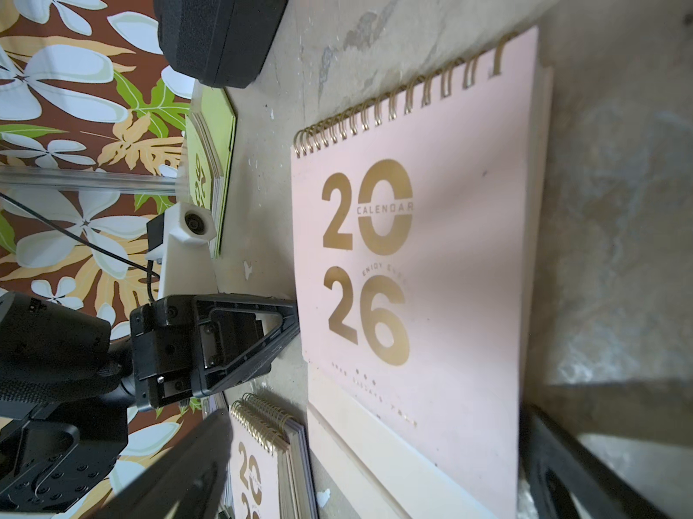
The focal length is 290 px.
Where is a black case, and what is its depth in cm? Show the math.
Location: (216, 36)
Edges: (159, 43), (271, 43)
Size in pixels = 271 - 159 = 112 px
Physical size: about 8.2 cm
Distance from the camera = focal length * physical size / size in pixels = 290 * 8.2 / 112 = 21.2 cm
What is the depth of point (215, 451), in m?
0.085
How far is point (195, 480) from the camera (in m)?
0.077
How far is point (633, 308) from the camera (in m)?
0.074
